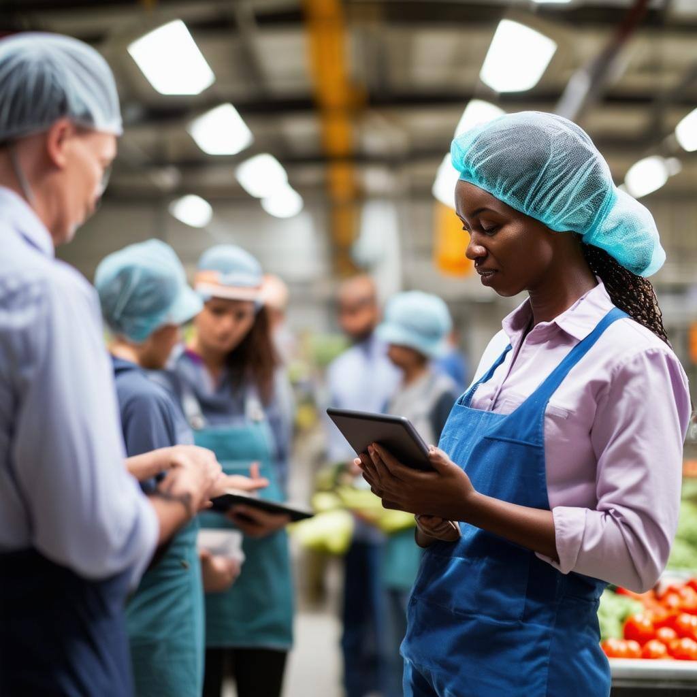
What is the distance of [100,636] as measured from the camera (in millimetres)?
1073

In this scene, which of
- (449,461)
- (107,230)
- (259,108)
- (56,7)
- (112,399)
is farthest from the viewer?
(107,230)

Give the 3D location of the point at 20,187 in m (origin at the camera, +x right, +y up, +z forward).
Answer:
(-0.45, 0.22, 1.09)

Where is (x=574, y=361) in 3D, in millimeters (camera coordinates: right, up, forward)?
(368, -22, 1301)

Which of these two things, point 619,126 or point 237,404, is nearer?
point 237,404

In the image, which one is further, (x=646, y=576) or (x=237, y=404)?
(x=237, y=404)

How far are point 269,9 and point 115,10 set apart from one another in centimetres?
108

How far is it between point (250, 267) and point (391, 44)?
4.69m

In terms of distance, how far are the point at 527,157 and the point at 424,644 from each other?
852mm

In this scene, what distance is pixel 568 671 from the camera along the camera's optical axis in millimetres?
1269

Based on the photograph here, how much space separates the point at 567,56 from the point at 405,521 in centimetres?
322

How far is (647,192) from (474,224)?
6095 millimetres

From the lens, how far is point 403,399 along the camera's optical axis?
3361 millimetres

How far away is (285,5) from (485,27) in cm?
141

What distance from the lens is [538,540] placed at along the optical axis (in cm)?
125

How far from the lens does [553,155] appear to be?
1.34 m

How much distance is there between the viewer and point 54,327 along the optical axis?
0.97m

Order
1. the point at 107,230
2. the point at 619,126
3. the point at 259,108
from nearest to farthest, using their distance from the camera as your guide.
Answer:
1. the point at 259,108
2. the point at 619,126
3. the point at 107,230

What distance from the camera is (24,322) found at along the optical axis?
3.15 feet

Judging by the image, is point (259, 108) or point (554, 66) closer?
point (554, 66)

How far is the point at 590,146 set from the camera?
1.39 metres

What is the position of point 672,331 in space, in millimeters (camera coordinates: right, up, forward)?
(1562, 80, 3850)

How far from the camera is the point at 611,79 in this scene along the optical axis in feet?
20.1
